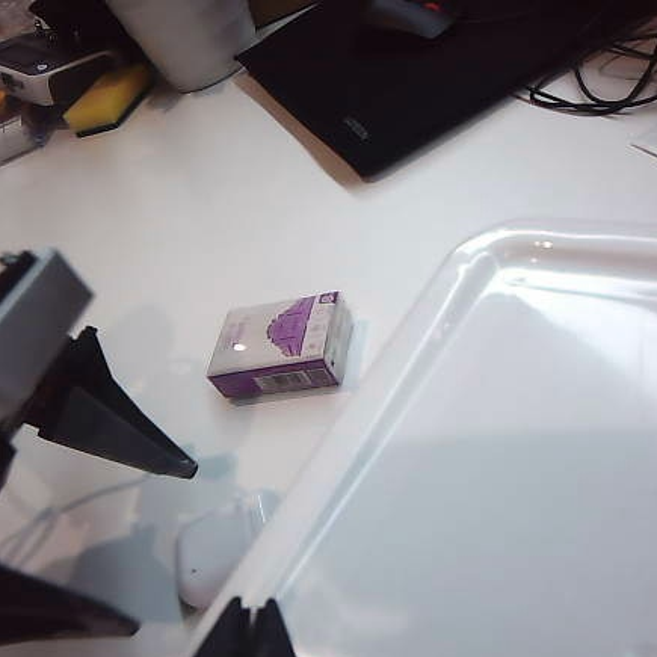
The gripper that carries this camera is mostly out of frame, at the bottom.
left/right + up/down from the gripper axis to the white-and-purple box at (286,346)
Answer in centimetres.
left by 1.5 centimetres, down by 11.0 centimetres
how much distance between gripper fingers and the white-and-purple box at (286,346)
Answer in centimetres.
~28.7 centimetres
